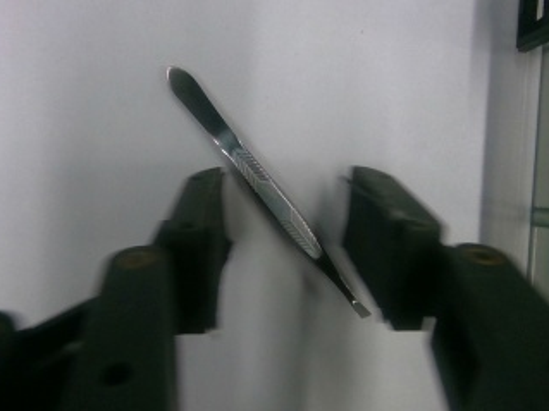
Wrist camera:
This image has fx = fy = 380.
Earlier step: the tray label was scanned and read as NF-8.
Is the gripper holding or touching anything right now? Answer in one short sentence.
No, the gripper's jaws are open and don't appear to be holding anything.
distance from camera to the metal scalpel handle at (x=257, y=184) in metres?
0.106 m
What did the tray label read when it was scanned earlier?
NF-8
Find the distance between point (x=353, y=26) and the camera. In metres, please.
0.106 m
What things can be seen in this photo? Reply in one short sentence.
A pair of metal tweezers, two dark gripper fingers, a pale surface, and part of a dark object with a metallic edge at the right are in view.
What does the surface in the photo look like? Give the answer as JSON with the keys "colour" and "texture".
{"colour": "pale grey-white", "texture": "smooth"}
